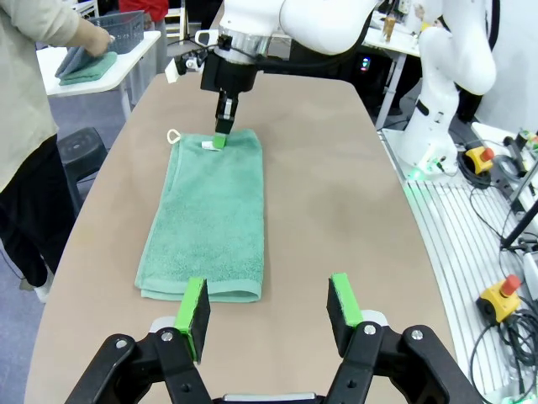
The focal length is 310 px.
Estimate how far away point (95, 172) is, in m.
1.365
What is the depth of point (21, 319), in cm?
108.9
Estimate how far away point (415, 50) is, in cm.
154.3
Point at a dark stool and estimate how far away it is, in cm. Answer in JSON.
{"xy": [82, 151], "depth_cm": 127.6}
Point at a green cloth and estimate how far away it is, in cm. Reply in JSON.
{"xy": [206, 233], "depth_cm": 46.1}
